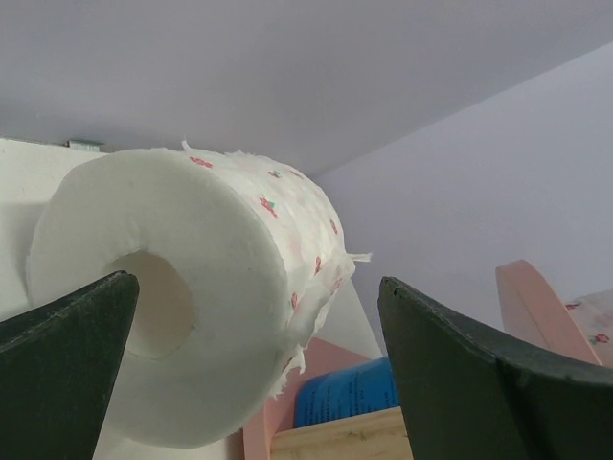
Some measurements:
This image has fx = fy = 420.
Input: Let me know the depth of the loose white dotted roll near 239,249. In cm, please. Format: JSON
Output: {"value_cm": 12.2}
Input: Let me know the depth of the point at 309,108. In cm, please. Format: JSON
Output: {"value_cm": 38.7}
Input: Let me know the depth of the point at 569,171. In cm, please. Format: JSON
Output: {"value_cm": 65.6}
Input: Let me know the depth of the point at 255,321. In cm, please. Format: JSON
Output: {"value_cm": 12.4}
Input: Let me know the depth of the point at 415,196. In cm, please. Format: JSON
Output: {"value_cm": 71.4}
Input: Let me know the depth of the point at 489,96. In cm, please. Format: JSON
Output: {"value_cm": 67.3}
